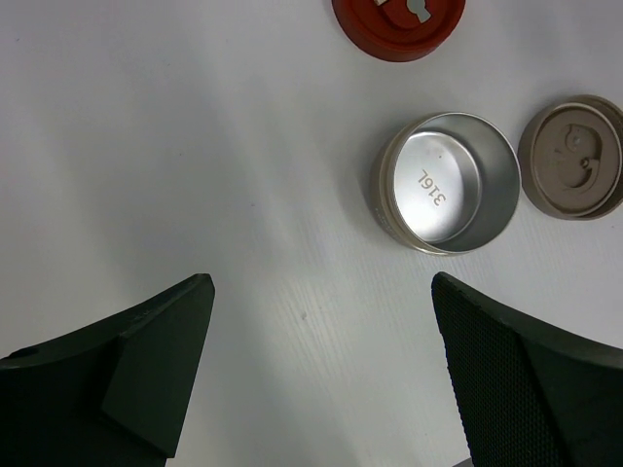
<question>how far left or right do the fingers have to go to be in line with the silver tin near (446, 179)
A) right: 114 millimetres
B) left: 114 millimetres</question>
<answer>A</answer>
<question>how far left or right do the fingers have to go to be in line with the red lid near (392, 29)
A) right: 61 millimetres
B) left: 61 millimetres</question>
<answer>A</answer>
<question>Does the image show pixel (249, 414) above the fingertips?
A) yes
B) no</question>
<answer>B</answer>
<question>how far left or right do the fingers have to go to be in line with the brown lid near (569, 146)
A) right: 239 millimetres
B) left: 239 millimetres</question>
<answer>A</answer>
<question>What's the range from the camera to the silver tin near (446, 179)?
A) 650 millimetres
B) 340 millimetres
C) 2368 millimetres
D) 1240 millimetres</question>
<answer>B</answer>
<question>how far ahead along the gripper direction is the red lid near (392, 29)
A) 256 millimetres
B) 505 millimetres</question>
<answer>A</answer>
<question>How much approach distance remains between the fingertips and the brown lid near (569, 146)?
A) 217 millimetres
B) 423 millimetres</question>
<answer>A</answer>
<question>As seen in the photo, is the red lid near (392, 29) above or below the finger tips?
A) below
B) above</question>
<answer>B</answer>
